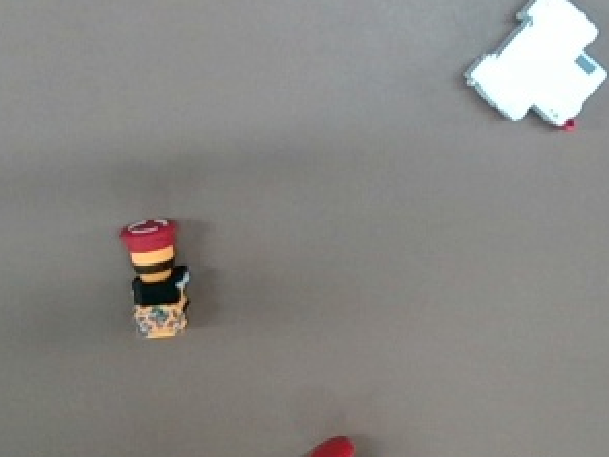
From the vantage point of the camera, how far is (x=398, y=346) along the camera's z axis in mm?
575

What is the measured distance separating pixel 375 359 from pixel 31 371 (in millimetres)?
252

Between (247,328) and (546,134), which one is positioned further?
(247,328)

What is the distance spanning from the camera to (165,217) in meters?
0.565

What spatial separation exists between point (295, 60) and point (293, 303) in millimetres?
171

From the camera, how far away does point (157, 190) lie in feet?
1.842

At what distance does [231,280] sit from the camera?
0.572 metres

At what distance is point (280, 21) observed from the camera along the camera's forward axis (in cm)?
53.3

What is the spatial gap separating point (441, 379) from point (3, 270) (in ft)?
1.067

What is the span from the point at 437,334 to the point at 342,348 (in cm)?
6.9

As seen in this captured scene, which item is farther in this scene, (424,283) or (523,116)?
(424,283)

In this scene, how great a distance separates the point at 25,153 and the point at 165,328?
157 mm

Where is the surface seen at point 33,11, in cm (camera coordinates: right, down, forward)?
(-18.4, -14.8, 54.1)

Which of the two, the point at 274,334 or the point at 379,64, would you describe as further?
the point at 274,334

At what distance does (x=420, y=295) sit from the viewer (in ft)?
1.858

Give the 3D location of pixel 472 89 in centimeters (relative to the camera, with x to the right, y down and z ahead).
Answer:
(11.4, -9.5, 53.5)

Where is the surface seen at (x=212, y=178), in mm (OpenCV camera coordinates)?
(-64, -36, 557)

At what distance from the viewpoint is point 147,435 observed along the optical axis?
0.600m

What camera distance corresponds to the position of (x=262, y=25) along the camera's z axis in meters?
0.534

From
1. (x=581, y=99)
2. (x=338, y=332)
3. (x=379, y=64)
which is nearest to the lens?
(x=581, y=99)

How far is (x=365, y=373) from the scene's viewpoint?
0.581 meters

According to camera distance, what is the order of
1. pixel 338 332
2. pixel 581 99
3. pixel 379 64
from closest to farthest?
1. pixel 581 99
2. pixel 379 64
3. pixel 338 332

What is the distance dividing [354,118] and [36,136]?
0.731 feet
